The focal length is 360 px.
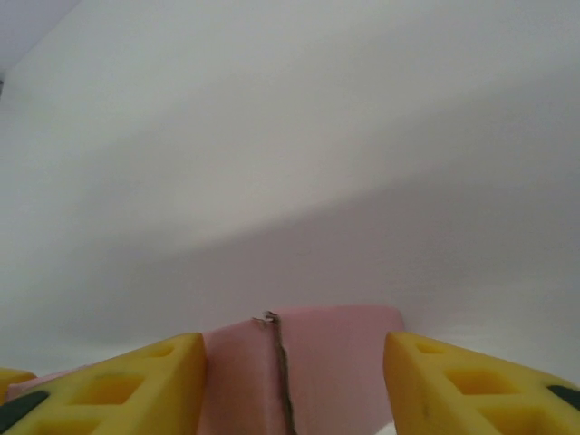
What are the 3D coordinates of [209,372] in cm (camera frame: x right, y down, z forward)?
(-2.1, 4.0, 9.1)

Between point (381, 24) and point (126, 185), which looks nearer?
point (381, 24)

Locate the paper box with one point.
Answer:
[331,354]

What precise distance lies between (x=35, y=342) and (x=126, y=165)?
19.4cm

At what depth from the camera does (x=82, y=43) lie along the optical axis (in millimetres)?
456

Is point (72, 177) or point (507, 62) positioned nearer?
point (507, 62)

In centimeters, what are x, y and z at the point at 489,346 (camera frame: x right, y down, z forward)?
(8.1, 5.3, 14.4)

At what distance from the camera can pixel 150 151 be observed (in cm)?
31.0

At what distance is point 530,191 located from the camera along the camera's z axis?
149mm

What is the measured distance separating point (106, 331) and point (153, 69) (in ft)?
0.799

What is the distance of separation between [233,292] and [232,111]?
5.22 inches

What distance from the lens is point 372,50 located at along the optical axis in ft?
0.688

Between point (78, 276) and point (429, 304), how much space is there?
30.9cm

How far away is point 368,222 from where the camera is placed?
0.185 metres

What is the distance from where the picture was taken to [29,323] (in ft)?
1.165

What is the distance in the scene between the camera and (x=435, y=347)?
0.081 meters

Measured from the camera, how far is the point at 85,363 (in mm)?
288

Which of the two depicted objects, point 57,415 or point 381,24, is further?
point 381,24
